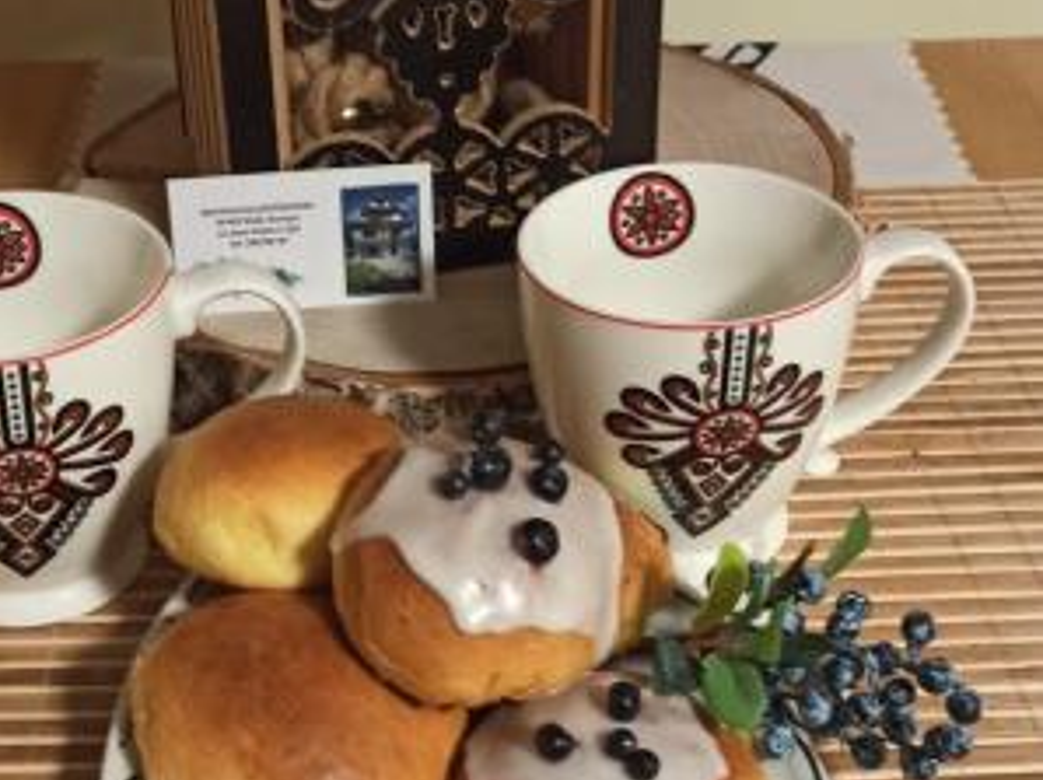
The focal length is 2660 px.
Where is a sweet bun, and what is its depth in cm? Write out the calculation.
Location: (491, 575)
Opposite edges: (334, 571), (666, 578)
Span in pixels = √((666 - 334)² + (578 - 571)²) = 332 px
Actual span ≈ 9.4 cm
Distance = focal length · actual span / span in pixels = 2660 · 9.4 / 332 = 75.3 cm
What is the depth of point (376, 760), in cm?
73.6
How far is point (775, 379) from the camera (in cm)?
82.6
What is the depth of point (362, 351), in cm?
95.4
